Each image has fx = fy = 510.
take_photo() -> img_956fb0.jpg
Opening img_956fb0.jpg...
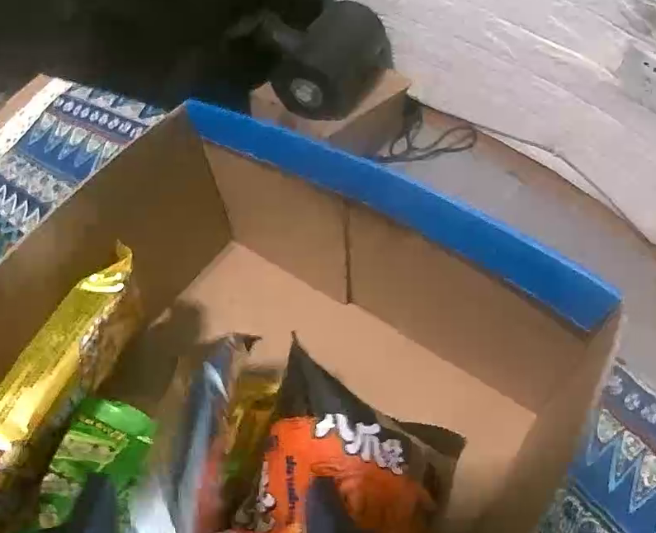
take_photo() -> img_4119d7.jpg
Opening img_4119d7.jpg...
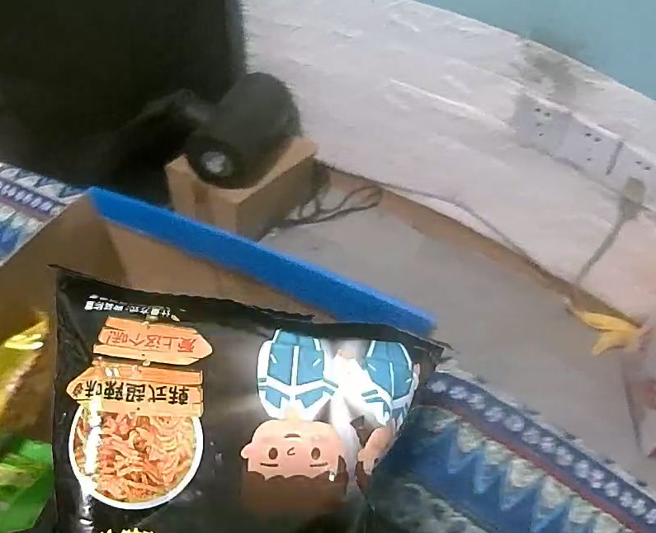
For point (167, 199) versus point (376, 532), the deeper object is point (167, 199).
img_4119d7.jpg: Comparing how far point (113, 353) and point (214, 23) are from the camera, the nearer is point (113, 353).
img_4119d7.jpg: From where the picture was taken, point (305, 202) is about 99.5 cm away.
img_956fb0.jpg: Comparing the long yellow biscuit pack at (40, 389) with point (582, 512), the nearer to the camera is the long yellow biscuit pack at (40, 389).
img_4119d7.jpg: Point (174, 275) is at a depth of 30.6 cm.
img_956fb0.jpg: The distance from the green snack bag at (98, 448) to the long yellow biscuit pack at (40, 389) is 3.7 cm.
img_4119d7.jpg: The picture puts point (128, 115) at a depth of 74.3 cm.
